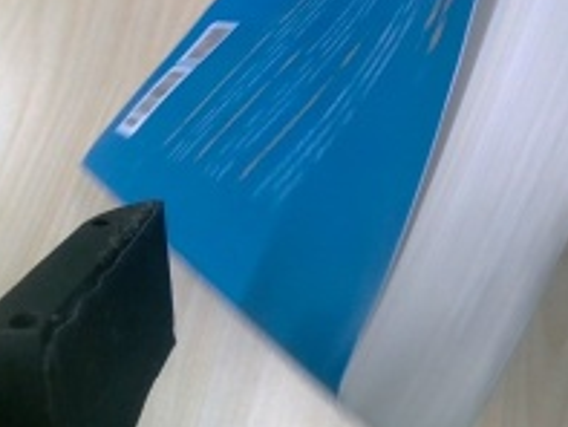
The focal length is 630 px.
Estimate the camera's range to point 38,62. Give it in metres. Just the number. 0.355
distance camera point 105,62
Give it in metres. Just the number. 0.346
From this vantage point, how far off is point 7,108 (metres)? Just the number. 0.349
closer one? point 275,390 / point 113,284 point 113,284
For this image, determine the depth of point 139,289. Give it in metres. Just the number. 0.085
How far from the camera would you say point 12,7 is (metres)? Just the number. 0.371
